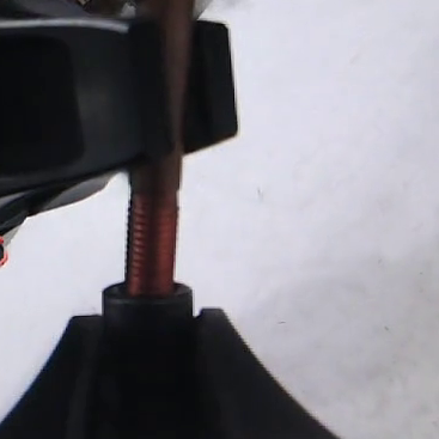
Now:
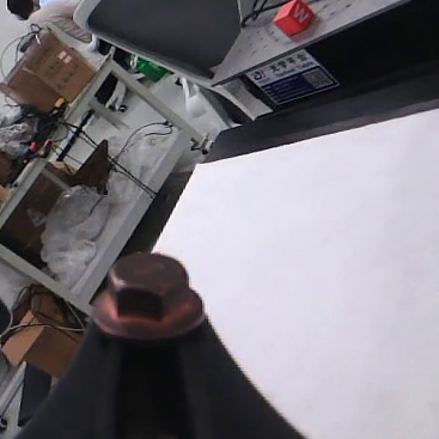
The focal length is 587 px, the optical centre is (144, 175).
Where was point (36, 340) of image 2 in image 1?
hidden
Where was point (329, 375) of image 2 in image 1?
[332, 178]
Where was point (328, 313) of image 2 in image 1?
[343, 125]
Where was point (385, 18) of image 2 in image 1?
out of view
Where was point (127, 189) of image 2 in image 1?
hidden
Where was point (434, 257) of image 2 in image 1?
out of view
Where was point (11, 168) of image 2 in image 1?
out of view
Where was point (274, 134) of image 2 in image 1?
out of view
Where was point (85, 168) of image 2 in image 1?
out of view
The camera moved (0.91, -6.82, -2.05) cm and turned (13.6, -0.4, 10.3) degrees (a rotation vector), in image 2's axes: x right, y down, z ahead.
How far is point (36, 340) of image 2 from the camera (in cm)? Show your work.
Match in image 1: hidden, so can't triangulate
Depth by eye: about 207.4 cm
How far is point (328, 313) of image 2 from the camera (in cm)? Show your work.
Match in image 1: (343, 125)
Lens distortion: small
Corrected for the turn = (343, 125) rotated by (-13.6, 0.4, -10.3) degrees = (348, 229)
Parallax in y = 229 - 313 = -84 px
Pixels from centre = 229 - 175 = 54 px
Depth = (focal length * move down - pixels from centre * move ahead) / parallax = (587 * (-6.82) - 54 * (-2.05)) / (-84) = (-4003.34 - (-110.7)) / (-84) = -3892.64 / (-84) = 46.3 cm
